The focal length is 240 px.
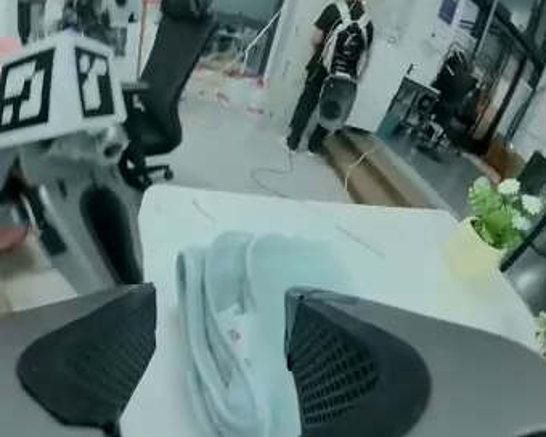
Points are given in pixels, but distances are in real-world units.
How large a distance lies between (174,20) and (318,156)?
1.869 meters

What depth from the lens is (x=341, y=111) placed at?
1930 mm

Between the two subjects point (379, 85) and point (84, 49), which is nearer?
point (84, 49)

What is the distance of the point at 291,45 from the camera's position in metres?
2.049

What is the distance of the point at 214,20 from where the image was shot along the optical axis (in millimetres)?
723

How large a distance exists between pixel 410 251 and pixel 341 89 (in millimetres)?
1796

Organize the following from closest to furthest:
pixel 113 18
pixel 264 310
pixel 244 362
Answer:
pixel 244 362 < pixel 264 310 < pixel 113 18

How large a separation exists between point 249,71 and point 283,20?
2.487ft

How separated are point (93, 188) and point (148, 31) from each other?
2737 millimetres

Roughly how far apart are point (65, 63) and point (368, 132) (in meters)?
3.199

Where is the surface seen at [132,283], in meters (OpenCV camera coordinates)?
(-0.108, 0.056, 0.173)

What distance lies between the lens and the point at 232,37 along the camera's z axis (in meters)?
2.367

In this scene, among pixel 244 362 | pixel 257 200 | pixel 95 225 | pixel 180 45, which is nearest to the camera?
pixel 95 225

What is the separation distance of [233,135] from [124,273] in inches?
86.65

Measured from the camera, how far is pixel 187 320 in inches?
8.25

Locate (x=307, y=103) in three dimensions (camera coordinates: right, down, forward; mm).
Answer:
(338, -1002, 2022)

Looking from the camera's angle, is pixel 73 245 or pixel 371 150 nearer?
pixel 73 245

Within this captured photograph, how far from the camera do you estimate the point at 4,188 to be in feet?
0.339

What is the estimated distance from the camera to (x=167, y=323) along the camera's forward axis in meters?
0.206

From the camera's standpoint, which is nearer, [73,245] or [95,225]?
[73,245]

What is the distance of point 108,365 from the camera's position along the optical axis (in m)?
0.064

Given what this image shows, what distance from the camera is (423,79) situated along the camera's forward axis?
2870mm

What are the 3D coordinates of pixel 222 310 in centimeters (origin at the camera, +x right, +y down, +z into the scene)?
(-4.5, 8.8, 22.4)
